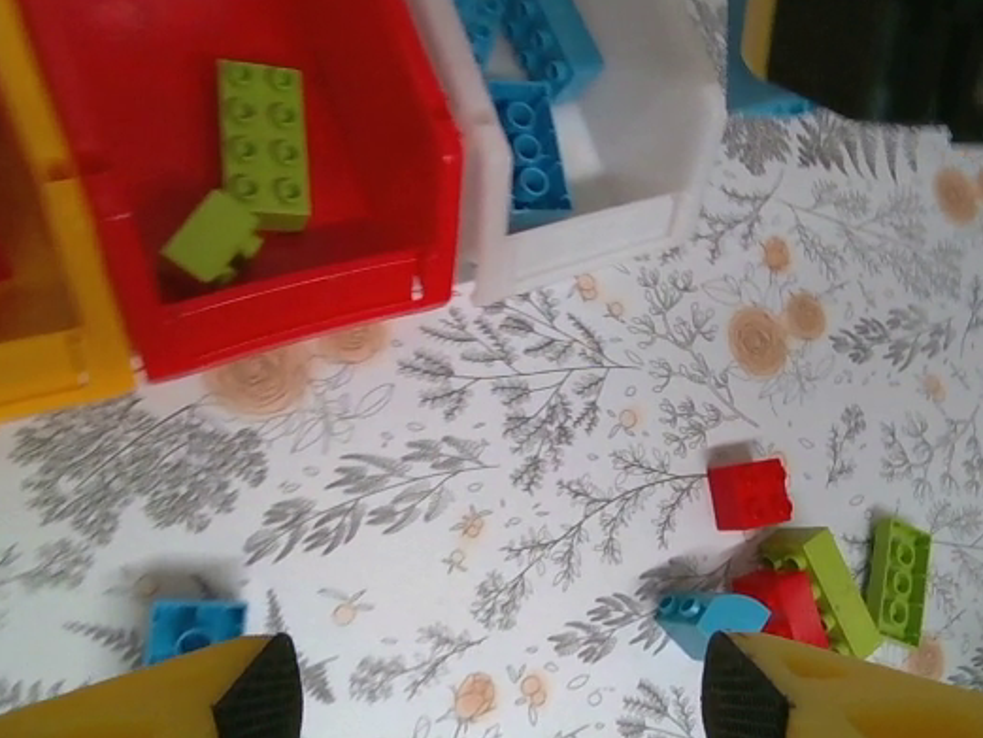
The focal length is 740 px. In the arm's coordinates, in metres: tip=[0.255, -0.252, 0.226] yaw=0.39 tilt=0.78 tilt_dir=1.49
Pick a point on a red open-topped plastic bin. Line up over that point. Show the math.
Red open-topped plastic bin: pixel (123, 59)
Where the gripper would land: (276, 606)
Gap right in the image ~ -0.074 m
Gap up in the image ~ 0.213 m
Image right, in the arm's axes = (cos(yaw), sin(yaw)) = (cos(0.39), sin(0.39)) = (0.925, 0.380)
Image up, in the arm's axes = (-sin(yaw), cos(yaw)) = (-0.380, 0.925)
Move = gap right * image right + gap up * image up = -0.074 * (0.925, 0.380) + 0.213 * (-0.380, 0.925) = (-0.149, 0.169) m
Goal = tip + move = (0.255, -0.252) + (-0.149, 0.169) = (0.106, -0.083) m
Distance to move = sqrt((-0.149)**2 + 0.169**2) = 0.225 m
Lined up to begin with (within 0.02 m)? 0.225 >= 0.02, so no
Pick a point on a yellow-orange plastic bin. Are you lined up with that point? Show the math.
Yellow-orange plastic bin: pixel (10, 370)
Where the gripper would land: (276, 606)
Gap right in the image ~ -0.091 m
Gap up in the image ~ 0.074 m
Image right, in the arm's axes = (cos(yaw), sin(yaw)) = (cos(0.39), sin(0.39)) = (0.925, 0.380)
Image up, in the arm's axes = (-sin(yaw), cos(yaw)) = (-0.380, 0.925)
Move = gap right * image right + gap up * image up = -0.091 * (0.925, 0.380) + 0.074 * (-0.380, 0.925) = (-0.112, 0.034) m
Goal = tip + move = (0.255, -0.252) + (-0.112, 0.034) = (0.143, -0.218) m
Distance to move = sqrt((-0.112)**2 + 0.034**2) = 0.117 m
Lined up (within 0.02 m)? 0.117 >= 0.02, so no
